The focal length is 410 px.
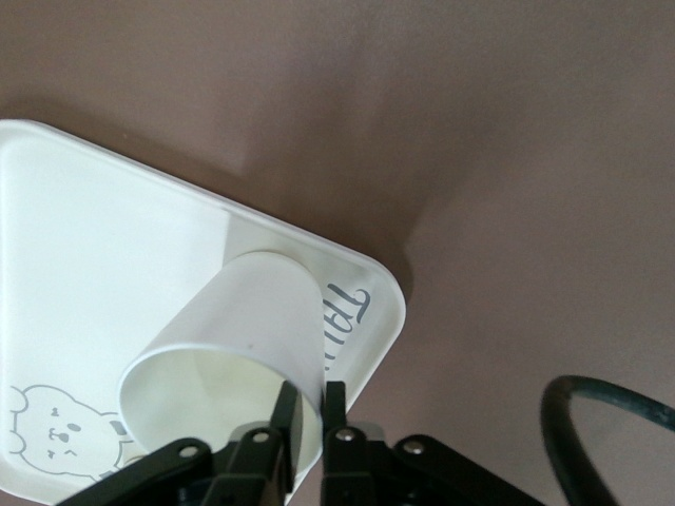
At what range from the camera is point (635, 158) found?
176 millimetres

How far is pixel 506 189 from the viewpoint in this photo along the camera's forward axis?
18.7 cm

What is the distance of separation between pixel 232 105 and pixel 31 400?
25.5 cm

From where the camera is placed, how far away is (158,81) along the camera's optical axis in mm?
176

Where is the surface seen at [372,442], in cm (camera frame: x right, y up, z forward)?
(1.0, -5.6, 12.0)

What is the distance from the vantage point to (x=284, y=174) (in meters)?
0.191

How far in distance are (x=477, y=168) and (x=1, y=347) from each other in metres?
0.301

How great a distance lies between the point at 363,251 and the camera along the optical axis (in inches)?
8.17

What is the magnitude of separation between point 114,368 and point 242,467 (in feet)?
0.643

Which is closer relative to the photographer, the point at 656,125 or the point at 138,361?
the point at 138,361

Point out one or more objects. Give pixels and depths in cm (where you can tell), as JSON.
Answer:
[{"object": "cream bear tray", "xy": [95, 265], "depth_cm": 21.9}, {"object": "white cup", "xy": [228, 356]}]

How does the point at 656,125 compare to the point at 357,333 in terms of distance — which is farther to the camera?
the point at 357,333

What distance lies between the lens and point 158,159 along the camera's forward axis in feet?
0.632

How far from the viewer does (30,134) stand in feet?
0.602

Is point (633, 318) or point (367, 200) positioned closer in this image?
point (367, 200)

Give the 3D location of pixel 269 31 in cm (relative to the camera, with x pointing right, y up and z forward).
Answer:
(-2.8, 9.0, 16.3)

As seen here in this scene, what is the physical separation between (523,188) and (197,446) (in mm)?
166

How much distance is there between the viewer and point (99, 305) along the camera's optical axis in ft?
0.763
